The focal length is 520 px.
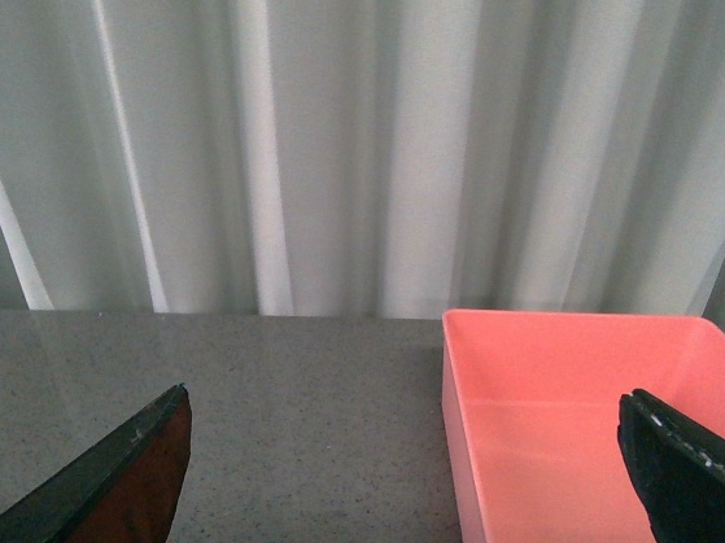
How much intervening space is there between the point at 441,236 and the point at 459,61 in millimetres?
192

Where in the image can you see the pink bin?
(585, 421)

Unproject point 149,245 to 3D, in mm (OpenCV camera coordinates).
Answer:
(-254, -31, 612)

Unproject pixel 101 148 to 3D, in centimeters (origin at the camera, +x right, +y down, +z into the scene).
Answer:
(-30.4, -14.4, 59.8)

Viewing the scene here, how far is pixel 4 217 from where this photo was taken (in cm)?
59.4

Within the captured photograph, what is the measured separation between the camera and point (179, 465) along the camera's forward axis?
92mm

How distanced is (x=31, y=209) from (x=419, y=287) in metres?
0.471

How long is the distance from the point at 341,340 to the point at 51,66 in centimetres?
43.5

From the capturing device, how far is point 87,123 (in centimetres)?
58.4

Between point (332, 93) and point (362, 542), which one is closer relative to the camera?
point (362, 542)

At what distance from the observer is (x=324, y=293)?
0.660 meters

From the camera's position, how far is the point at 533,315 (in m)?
0.474

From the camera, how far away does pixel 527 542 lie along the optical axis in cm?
37.9

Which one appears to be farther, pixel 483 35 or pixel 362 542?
pixel 483 35

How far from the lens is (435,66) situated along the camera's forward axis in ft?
1.695

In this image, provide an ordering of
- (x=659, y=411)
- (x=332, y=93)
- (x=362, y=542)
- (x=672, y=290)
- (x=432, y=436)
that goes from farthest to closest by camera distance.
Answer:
(x=672, y=290)
(x=332, y=93)
(x=432, y=436)
(x=362, y=542)
(x=659, y=411)

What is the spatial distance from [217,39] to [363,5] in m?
0.157

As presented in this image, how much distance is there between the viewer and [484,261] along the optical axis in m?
0.657
